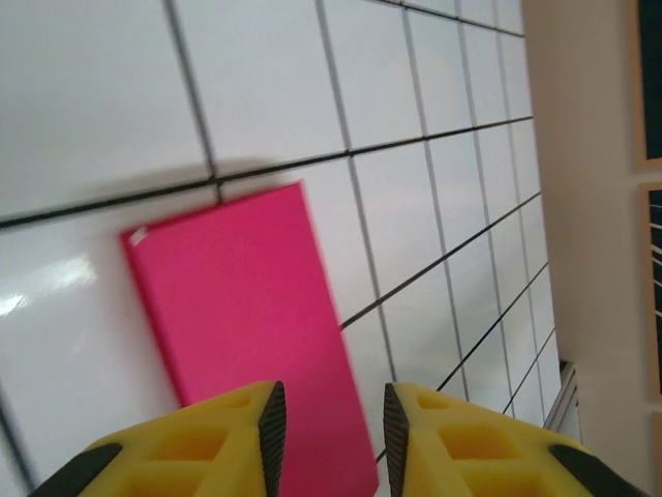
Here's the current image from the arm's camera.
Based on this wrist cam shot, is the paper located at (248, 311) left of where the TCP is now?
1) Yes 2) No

1

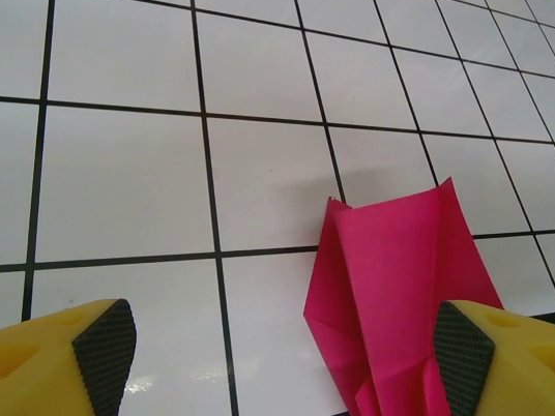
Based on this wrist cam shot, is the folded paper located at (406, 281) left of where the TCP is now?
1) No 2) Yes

1

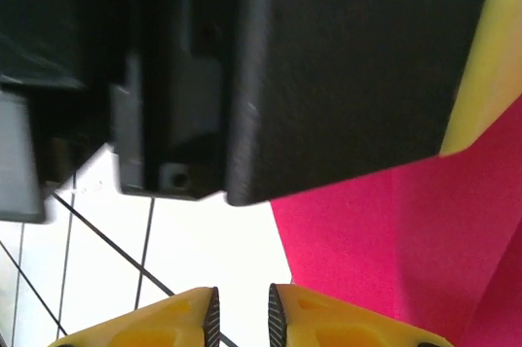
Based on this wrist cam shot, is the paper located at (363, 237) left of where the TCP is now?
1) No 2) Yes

1

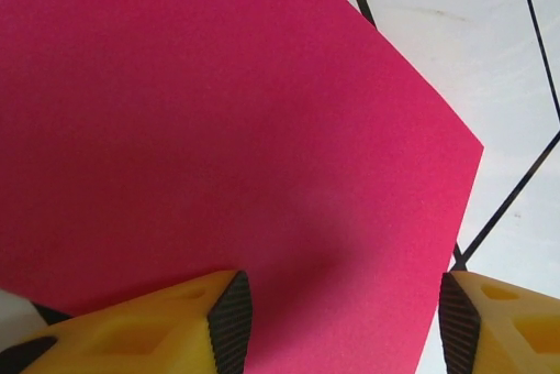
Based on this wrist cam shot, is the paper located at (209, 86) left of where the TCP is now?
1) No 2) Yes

2

